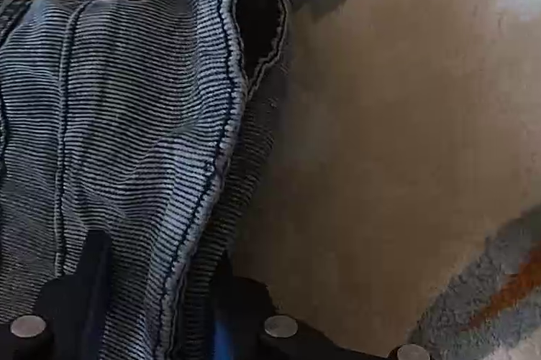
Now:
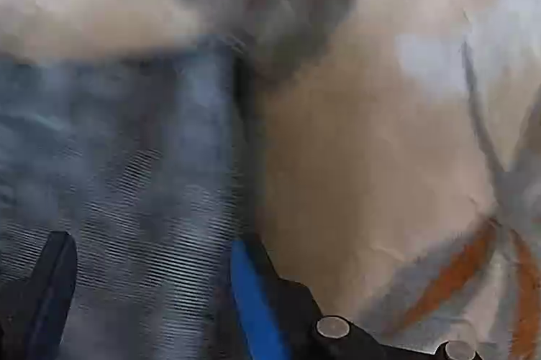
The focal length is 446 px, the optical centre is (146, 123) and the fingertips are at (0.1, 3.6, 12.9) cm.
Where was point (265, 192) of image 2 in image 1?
[320, 145]
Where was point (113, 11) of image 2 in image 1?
out of view
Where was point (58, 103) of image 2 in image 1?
[56, 47]
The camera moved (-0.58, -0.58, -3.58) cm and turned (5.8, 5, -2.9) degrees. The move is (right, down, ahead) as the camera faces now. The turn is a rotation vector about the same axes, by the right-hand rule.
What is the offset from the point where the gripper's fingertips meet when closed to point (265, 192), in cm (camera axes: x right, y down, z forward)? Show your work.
In image 1: (320, 145)
Lens distortion: too large to triangulate
Estimated depth ≈ 16.6 cm
Right of the camera ≈ 4.6 cm
Down from the camera ≈ 2.7 cm
From the fingertips = (right, down, depth) - fingertips = (4.6, 2.7, 16.6) - (0.1, 3.6, 12.9) = (4.5, -0.9, 3.7) cm
Between the fingers? no
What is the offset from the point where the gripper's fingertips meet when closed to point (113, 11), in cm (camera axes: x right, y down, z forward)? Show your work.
In image 1: out of view, so can't triangulate
Estimated depth ≈ 25.2 cm
Right of the camera ≈ -1.9 cm
Down from the camera ≈ -6.6 cm
From the fingertips = (right, down, depth) - fingertips = (-1.9, -6.6, 25.2) - (0.1, 3.6, 12.9) = (-2.0, -10.2, 12.3) cm
Between the fingers? no
